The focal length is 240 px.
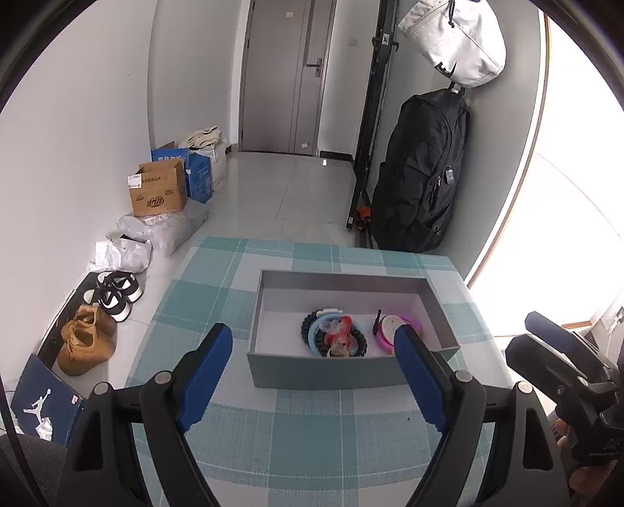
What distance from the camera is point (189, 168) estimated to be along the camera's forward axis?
107.6cm

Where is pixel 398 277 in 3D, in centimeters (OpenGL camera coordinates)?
(9.4, -1.2, -24.7)

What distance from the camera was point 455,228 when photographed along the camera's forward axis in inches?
20.26

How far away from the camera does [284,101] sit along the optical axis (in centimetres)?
198.4

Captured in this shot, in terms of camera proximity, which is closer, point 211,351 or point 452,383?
point 452,383

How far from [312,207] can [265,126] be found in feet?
4.602

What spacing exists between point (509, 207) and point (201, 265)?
1.809 feet

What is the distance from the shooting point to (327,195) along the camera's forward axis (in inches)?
62.68

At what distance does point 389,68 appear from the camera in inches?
39.05

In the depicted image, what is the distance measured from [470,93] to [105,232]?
1396mm

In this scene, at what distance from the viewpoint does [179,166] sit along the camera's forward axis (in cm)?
93.2

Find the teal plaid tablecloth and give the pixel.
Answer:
(304, 437)

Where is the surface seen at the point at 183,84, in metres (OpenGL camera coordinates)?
(-0.836, 1.195, -1.066)

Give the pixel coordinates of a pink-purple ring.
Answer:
(392,329)

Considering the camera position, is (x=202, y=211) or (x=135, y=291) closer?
(x=135, y=291)

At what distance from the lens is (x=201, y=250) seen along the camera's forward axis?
1.115ft

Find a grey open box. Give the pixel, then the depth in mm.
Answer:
(328, 374), 176 mm

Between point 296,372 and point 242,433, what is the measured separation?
0.076 meters

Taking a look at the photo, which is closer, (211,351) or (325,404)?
(211,351)

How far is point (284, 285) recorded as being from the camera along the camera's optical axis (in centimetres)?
24.2
